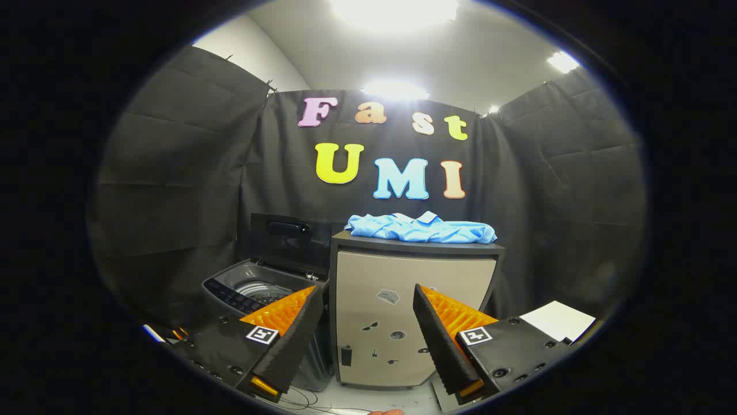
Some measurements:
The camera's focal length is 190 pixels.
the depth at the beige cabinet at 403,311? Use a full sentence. The beige cabinet at 403,311 is at a depth of 14.9 inches.
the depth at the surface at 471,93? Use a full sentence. The surface at 471,93 is at a depth of 73.1 inches.
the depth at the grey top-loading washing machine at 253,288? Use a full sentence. The grey top-loading washing machine at 253,288 is at a depth of 22.4 inches.
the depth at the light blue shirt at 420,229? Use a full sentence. The light blue shirt at 420,229 is at a depth of 18.0 inches.
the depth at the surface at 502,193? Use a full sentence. The surface at 502,193 is at a depth of 40.5 inches.
